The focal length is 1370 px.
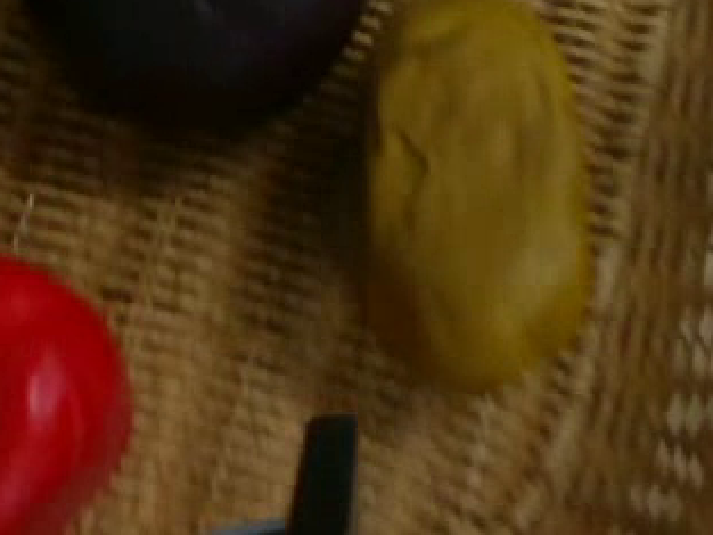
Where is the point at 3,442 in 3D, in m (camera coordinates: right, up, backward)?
(-0.068, -0.034, -0.273)

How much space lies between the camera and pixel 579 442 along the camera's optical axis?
33.2 centimetres

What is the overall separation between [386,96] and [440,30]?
20mm

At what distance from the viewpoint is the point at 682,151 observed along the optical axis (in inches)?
13.68

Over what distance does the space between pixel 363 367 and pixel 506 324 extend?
5.6 centimetres

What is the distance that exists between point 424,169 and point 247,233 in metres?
0.07

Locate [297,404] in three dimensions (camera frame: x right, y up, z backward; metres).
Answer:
(-0.014, -0.033, -0.336)

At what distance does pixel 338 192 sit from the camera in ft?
1.15

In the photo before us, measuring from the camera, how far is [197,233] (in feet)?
1.14

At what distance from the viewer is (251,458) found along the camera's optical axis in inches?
13.11

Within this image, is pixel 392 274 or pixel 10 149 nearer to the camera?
pixel 392 274

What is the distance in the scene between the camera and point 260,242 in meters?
0.35

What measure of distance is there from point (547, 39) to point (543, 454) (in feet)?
0.33

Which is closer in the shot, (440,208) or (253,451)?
(440,208)

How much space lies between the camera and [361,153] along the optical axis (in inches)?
12.22

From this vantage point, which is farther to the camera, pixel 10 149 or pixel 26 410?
pixel 10 149

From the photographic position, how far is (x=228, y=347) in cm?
34.0

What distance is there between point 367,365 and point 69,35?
0.349 feet

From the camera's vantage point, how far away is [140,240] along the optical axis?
13.69 inches

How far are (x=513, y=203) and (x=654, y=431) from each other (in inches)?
2.69

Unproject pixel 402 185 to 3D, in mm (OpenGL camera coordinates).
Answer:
(10, 18, -296)
